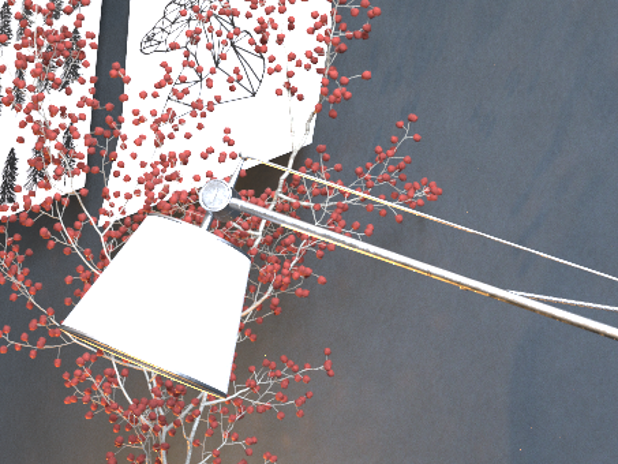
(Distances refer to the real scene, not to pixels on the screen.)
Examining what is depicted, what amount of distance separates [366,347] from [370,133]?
0.27 m

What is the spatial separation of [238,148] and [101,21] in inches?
27.9

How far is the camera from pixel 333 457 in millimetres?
1430

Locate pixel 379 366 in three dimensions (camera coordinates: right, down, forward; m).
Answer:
(0.08, 0.16, 1.40)

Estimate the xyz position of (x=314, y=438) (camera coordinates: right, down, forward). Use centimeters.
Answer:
(1, 25, 146)

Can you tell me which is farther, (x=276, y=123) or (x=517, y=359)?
(x=276, y=123)

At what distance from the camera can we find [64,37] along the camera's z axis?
1214 mm

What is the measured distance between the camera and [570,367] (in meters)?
1.19

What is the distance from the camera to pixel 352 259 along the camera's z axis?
1483 mm

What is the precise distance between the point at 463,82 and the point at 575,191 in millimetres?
231

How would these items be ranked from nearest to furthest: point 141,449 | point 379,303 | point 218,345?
1. point 218,345
2. point 379,303
3. point 141,449

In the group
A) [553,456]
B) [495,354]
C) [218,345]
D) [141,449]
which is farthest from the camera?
[141,449]

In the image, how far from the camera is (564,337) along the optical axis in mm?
1208

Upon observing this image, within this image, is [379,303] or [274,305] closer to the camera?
[274,305]

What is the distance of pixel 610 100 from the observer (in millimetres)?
1230

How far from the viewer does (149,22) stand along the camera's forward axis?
180 centimetres

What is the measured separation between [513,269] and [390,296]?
0.19 m

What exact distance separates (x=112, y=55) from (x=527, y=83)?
0.94 m

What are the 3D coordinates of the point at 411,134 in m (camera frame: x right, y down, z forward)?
(0.12, -0.12, 1.45)

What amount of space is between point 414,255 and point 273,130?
233 millimetres

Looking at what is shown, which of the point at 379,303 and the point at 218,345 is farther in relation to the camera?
the point at 379,303

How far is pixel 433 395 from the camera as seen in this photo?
4.36 ft

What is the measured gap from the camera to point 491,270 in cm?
130
